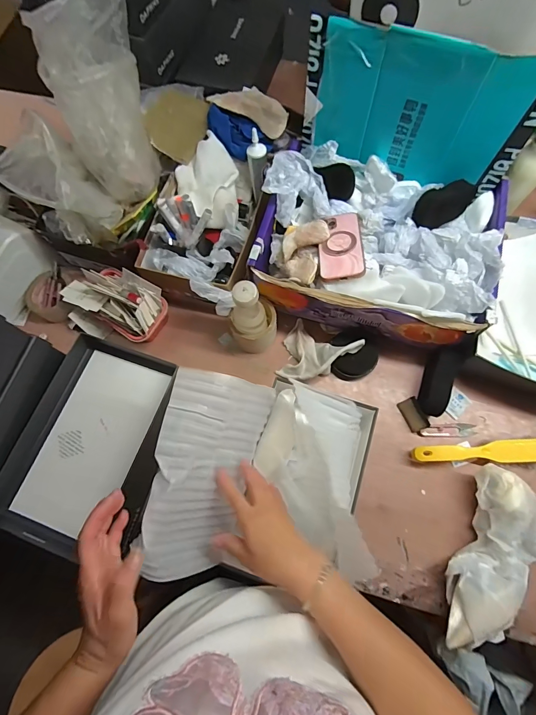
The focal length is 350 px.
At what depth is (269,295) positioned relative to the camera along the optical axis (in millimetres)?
675

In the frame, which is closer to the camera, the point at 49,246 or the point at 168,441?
the point at 168,441

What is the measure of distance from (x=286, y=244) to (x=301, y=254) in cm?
3.4

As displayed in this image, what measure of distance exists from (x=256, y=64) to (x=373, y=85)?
0.483m

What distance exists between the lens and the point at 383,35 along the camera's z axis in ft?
1.583

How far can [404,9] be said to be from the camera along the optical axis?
453 mm

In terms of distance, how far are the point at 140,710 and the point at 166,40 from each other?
1.118 m

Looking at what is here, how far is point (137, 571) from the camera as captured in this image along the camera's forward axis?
12.92 inches

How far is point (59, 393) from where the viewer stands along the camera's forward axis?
0.578 meters

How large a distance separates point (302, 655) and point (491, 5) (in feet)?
2.473

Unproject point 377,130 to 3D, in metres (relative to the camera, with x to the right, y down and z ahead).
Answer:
(0.188, -0.389, 0.601)

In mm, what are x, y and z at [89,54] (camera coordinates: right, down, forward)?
(-280, -475, 549)

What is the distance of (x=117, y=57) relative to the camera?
0.597 m

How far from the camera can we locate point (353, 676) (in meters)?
0.329

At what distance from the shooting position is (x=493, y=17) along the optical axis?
0.430m

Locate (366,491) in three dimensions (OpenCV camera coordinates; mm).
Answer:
(172, 233, 611)

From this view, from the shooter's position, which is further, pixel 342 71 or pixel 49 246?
pixel 49 246

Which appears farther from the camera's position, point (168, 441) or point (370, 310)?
point (370, 310)

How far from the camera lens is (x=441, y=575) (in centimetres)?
55.8

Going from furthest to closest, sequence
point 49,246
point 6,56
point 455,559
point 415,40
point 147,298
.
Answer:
point 6,56
point 49,246
point 147,298
point 455,559
point 415,40

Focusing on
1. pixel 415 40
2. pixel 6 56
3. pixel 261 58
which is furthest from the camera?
pixel 6 56

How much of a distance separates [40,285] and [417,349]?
0.782 m

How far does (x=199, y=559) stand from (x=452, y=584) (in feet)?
1.284
